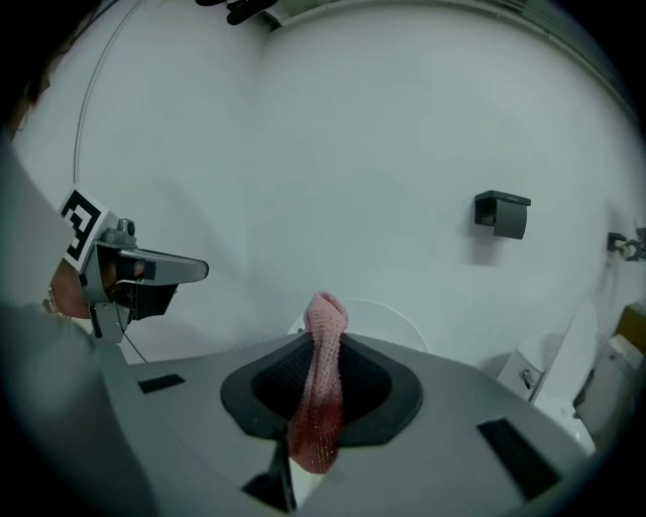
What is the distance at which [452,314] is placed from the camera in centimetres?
46.8

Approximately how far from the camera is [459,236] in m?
0.425

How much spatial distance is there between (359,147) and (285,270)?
63.0 cm

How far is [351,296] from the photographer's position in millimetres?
625

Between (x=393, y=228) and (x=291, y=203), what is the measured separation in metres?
0.445

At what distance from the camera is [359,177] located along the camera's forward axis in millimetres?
527

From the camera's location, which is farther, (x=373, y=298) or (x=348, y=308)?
(x=373, y=298)

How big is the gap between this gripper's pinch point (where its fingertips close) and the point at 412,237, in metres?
0.519

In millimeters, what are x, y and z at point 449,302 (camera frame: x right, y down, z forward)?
(472, 165, 469)

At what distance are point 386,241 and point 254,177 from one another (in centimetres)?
72.7

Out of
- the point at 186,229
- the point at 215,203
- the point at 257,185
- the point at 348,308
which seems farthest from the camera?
the point at 257,185

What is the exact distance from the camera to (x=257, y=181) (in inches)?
28.19

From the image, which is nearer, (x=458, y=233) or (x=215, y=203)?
(x=458, y=233)

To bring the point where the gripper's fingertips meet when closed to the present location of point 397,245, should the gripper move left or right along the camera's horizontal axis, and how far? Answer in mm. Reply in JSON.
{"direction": "right", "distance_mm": 272}

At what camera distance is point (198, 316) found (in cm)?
55.1

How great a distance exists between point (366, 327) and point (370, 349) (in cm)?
24.0

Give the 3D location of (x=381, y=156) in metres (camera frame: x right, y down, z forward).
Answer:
(0.208, -0.375, 0.479)

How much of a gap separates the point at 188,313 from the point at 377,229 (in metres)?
0.851

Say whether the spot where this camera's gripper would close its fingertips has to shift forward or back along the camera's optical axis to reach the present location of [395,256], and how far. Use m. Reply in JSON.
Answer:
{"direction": "forward", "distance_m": 0.425}

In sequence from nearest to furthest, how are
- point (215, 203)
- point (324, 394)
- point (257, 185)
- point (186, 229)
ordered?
point (324, 394) → point (186, 229) → point (215, 203) → point (257, 185)

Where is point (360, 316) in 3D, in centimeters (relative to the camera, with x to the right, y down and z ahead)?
(7.5, 11.8, 29.6)

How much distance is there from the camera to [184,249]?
1.619 feet

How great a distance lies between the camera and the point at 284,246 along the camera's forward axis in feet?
2.368

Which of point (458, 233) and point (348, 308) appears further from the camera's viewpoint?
point (458, 233)

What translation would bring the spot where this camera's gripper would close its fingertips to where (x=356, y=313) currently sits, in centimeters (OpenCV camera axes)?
(7.4, 5.9, 19.3)

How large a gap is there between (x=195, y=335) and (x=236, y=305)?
264 millimetres

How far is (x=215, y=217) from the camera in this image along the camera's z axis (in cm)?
61.3
